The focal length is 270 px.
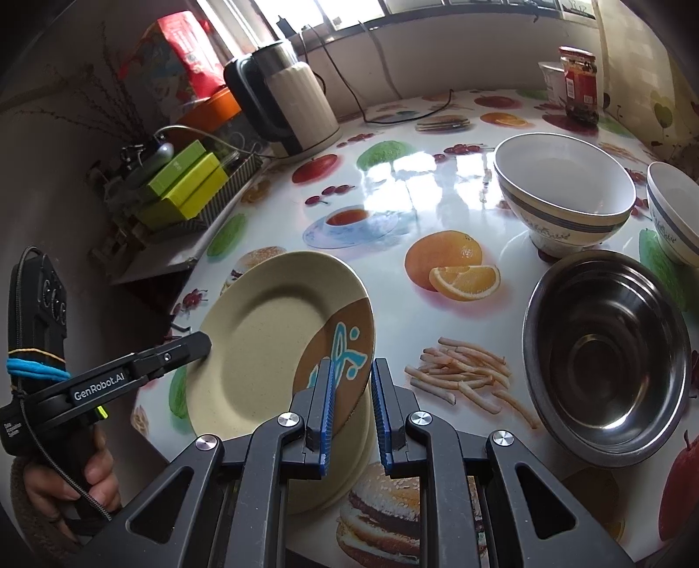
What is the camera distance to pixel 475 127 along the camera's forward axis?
31.5cm

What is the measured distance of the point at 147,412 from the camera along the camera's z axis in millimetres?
244

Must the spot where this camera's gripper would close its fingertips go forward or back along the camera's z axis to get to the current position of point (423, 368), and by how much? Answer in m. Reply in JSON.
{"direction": "forward", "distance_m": 0.037}

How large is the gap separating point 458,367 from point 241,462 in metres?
0.138

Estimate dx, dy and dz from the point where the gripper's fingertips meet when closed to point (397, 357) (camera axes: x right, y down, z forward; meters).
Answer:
(0.032, 0.005, 0.049)

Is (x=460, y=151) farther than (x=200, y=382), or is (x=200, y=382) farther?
(x=460, y=151)

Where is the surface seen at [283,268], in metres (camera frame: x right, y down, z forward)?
(-0.045, -0.019, 0.179)

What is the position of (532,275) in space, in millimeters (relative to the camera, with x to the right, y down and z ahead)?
(137, -16, 167)

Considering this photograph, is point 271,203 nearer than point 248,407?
No

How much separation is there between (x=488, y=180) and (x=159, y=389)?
0.453 meters

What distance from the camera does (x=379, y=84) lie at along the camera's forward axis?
1.632 ft

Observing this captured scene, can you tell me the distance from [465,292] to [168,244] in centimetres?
63.8

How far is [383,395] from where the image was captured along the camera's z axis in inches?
3.66

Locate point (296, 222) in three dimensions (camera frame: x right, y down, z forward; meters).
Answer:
(-0.066, -0.094, 0.324)

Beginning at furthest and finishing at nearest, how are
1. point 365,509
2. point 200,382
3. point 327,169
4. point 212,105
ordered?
1. point 212,105
2. point 327,169
3. point 200,382
4. point 365,509

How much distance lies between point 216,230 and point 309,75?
34.0 centimetres

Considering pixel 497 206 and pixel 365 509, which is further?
pixel 497 206

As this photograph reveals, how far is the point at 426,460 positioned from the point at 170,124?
2.603 ft

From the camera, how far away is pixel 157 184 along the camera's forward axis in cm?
40.3

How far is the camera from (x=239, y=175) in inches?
19.70

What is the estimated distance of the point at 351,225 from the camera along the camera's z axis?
277 millimetres

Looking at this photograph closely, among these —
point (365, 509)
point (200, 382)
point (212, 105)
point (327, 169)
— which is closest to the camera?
point (365, 509)

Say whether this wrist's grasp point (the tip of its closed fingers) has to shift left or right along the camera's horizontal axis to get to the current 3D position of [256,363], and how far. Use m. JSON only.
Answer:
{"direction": "left", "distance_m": 0.061}

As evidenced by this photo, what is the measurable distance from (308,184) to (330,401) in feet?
1.145

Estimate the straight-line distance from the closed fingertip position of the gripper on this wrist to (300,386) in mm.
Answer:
31

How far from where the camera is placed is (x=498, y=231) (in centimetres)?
20.1

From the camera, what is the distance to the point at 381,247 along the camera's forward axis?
0.794ft
